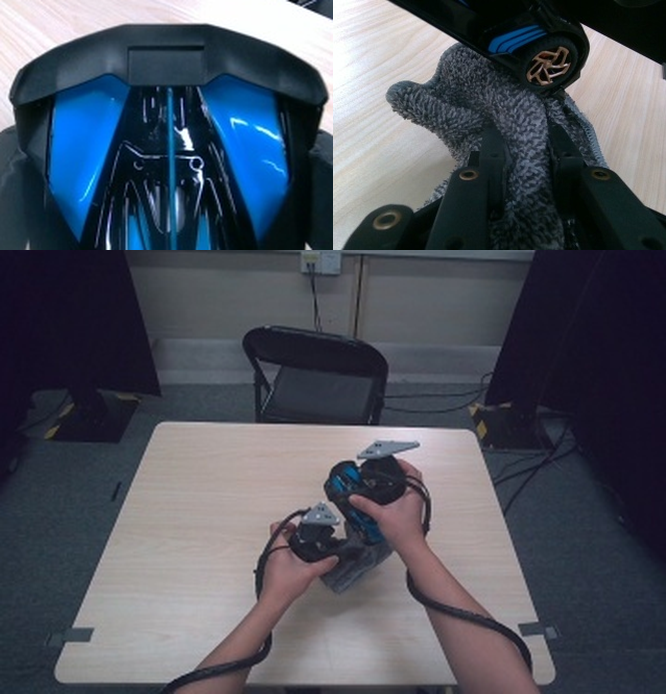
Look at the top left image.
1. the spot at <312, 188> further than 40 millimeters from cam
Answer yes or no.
Yes
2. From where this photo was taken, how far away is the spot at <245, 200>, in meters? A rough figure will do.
Its depth is about 0.08 meters.
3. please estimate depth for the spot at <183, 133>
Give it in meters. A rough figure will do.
Close to 0.07 meters.
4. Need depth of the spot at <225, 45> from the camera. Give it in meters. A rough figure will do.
Roughly 0.07 meters.
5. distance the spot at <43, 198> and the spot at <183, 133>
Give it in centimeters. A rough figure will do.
Best guess: 3 centimeters.
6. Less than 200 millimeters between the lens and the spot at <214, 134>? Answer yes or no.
Yes
